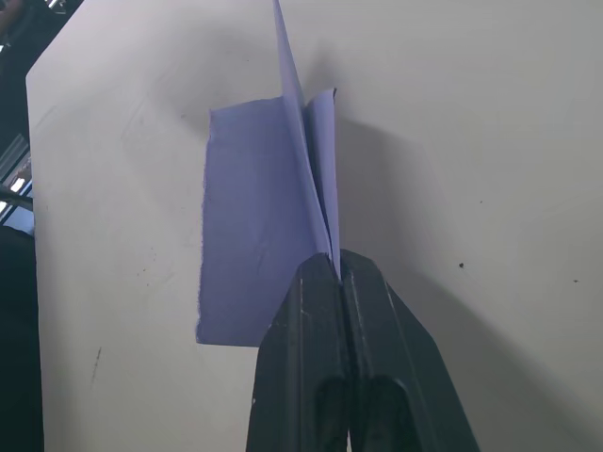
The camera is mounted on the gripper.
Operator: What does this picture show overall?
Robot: Dark gripper jaws are at the upright fold of a purple paper-like sheet on a pale tabletop.
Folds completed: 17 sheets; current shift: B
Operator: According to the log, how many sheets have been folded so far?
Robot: 17 sheets
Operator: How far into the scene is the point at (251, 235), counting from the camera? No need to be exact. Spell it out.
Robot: twelve centimetres
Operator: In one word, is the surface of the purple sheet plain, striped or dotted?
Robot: Plain
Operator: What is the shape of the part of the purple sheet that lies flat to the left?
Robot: Roughly rectangular
